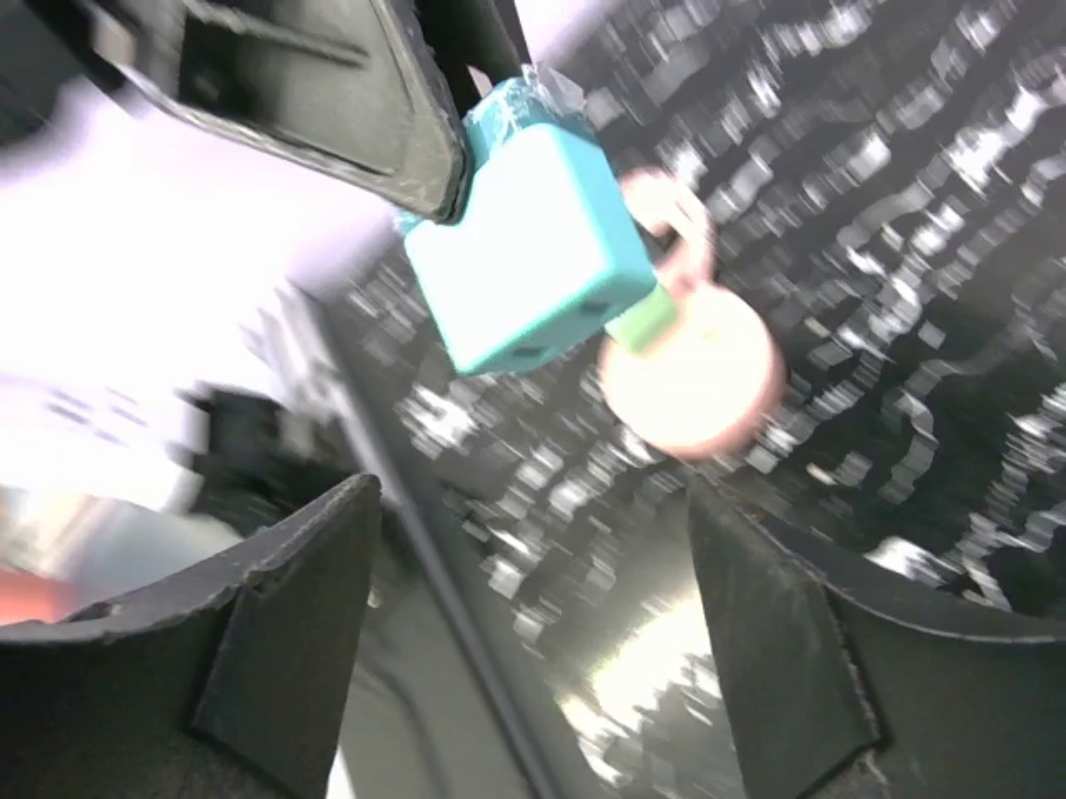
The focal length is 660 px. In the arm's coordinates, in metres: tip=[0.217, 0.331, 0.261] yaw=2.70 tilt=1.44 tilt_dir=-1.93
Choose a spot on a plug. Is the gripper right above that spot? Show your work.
Plug: at (525, 250)
Spot straight below the gripper: (797, 658)
Offset right in the image ≈ 0.026 m (measured parallel to the ground, though from here the point appears left of the landing spot)
Offset up in the image ≈ 0.025 m
Image right, in the arm's axes = (cos(yaw), sin(yaw)) = (cos(2.70), sin(2.70)) = (-0.904, 0.427)
Image up, in the arm's axes = (-sin(yaw), cos(yaw)) = (-0.427, -0.904)
Move = offset right · image right + offset up · image up = 0.026 · (-0.904, 0.427) + 0.025 · (-0.427, -0.904) = (-0.034, -0.011) m
Target = tip + move = (0.217, 0.331) + (-0.034, -0.011) = (0.183, 0.320) m
Distance to move = √((-0.034)² + (-0.011)²) = 0.036 m
Lined up (within 0.02 m)? 0.036 ≥ 0.02, so no
